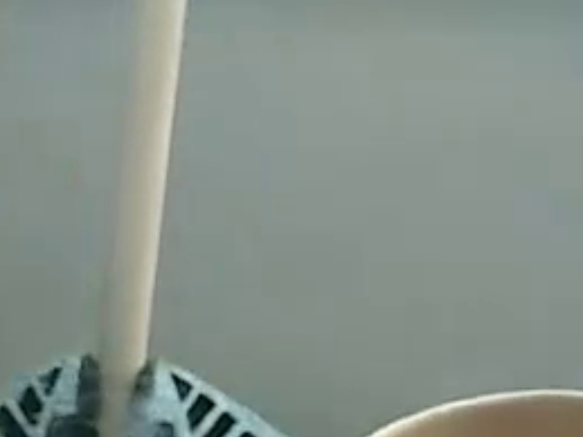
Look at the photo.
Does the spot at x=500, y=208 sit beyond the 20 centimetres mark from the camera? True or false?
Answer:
True
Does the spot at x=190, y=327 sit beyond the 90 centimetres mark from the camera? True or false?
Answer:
False
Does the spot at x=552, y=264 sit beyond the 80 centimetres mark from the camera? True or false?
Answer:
False
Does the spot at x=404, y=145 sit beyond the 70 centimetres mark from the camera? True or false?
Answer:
False
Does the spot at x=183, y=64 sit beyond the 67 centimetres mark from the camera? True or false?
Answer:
False
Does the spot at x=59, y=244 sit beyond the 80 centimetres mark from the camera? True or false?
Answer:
False
